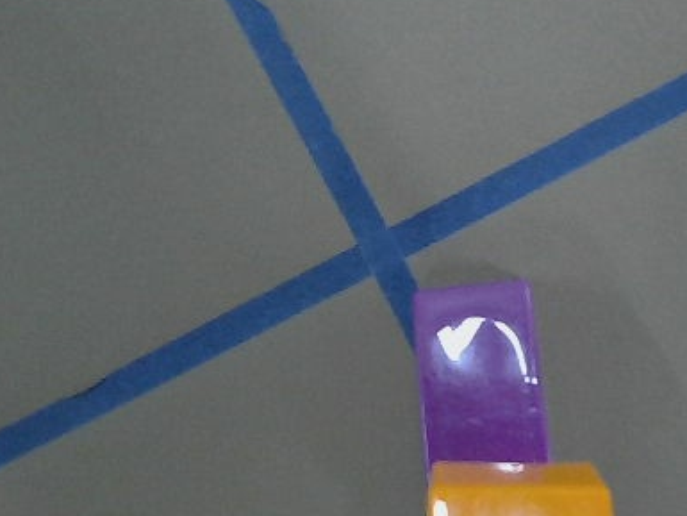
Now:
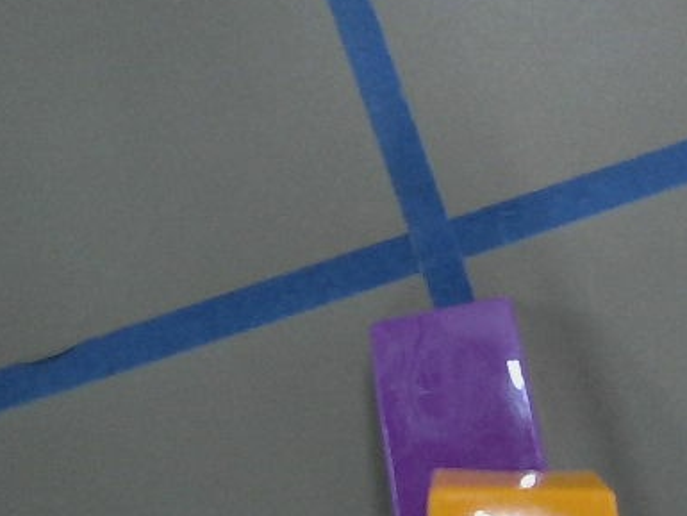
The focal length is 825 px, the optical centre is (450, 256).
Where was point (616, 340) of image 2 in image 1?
[540, 305]
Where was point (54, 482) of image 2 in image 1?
[109, 488]
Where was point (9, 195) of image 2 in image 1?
[31, 264]
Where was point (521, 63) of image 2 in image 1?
[428, 89]
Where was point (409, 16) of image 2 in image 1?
[329, 65]
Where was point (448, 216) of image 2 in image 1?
[388, 226]
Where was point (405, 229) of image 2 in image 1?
[355, 241]
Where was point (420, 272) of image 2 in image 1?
[372, 274]
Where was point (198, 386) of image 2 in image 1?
[210, 394]
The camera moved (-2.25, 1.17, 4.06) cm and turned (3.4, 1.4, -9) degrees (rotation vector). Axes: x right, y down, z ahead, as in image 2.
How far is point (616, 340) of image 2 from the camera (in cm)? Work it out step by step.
Same point in image 1: (540, 305)
Lens distortion: small
Without the rotation = (540, 305) rotated by (-3.4, -1.4, 9) degrees = (508, 366)
Shift in x = 508 - 616 = -108 px
Pixels from centre = 508 - 450 = 58 px
Depth = (focal length * move right - pixels from centre * move ahead) / shift = (825 * (-2.25) - 58 * 4.06) / (-108) = (-1856.25 - 235.48) / (-108) = -2091.73 / (-108) = 19.4 cm
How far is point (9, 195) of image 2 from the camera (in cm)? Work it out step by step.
Same point in image 1: (31, 264)
Lens distortion: small
Without the rotation = (31, 264) rotated by (-3.4, -1.4, 9) degrees = (6, 245)
Shift in y = 245 - 195 = 50 px
Pixels from centre = 245 - 256 = -11 px
Depth = (focal length * move down - pixels from centre * move ahead) / shift = (825 * 1.17 - (-11) * 4.06) / 50 = (965.25 - (-44.66)) / 50 = 1009.91 / 50 = 20.2 cm
